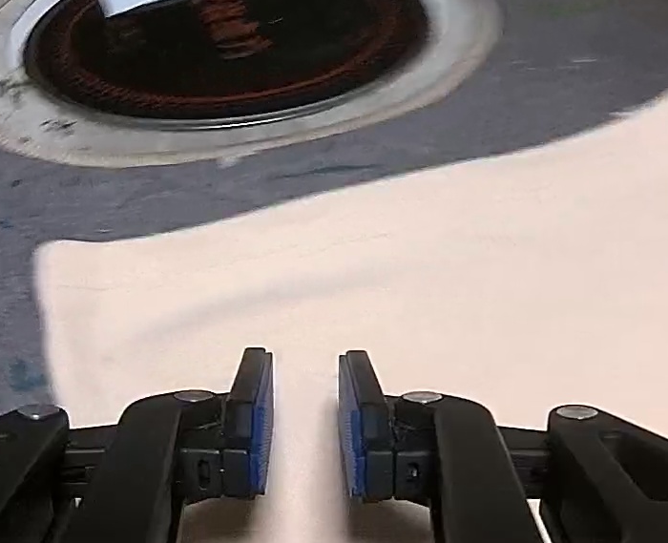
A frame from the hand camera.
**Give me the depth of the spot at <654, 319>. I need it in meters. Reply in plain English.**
The spot at <654, 319> is at a depth of 0.214 m.

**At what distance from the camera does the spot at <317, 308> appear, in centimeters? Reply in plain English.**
Looking through the camera, the spot at <317, 308> is about 22.0 cm away.

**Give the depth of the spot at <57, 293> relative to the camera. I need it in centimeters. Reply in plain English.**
Relative to the camera, the spot at <57, 293> sits at a depth of 22.7 cm.

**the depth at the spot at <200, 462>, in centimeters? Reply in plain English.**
In this image, the depth of the spot at <200, 462> is roughly 10.0 cm.

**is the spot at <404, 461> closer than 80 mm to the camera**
Nope.

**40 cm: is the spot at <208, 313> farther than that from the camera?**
Nope.

